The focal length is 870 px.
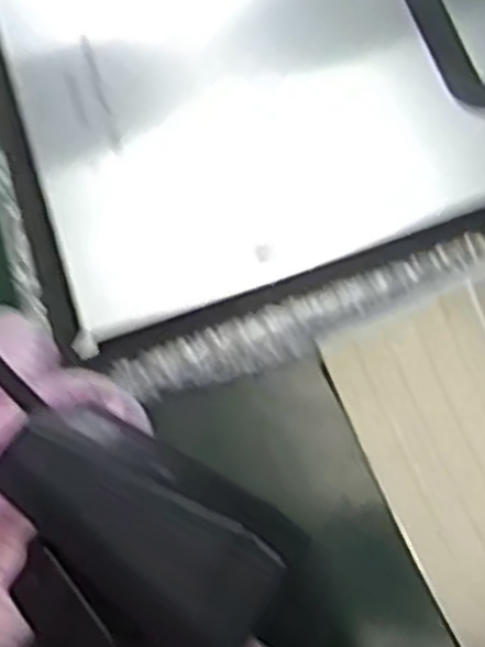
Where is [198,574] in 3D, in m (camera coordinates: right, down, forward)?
(-0.009, 0.053, 0.196)

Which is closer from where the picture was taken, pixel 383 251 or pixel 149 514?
pixel 149 514

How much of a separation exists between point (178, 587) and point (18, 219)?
5.65 inches

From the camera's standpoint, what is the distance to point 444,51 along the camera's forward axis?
289 millimetres

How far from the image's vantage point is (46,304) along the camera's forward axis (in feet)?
0.922

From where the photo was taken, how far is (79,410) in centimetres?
21.9

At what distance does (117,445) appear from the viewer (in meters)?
0.209

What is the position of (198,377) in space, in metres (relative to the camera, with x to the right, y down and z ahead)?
(-0.014, 0.017, 0.285)

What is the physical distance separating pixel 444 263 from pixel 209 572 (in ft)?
0.421

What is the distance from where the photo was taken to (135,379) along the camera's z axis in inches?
11.01

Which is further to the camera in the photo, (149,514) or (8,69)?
(8,69)

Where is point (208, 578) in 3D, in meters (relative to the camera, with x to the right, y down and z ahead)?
(-0.007, 0.054, 0.195)

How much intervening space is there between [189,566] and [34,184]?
0.487 feet

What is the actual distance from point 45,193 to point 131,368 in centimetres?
6.5

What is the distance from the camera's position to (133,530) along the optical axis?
20.2 centimetres

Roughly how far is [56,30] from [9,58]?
1.9 centimetres

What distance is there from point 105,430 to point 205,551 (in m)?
0.039

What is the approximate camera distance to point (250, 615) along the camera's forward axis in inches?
7.55

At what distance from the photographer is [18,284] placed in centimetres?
28.4

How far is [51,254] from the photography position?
0.937 feet
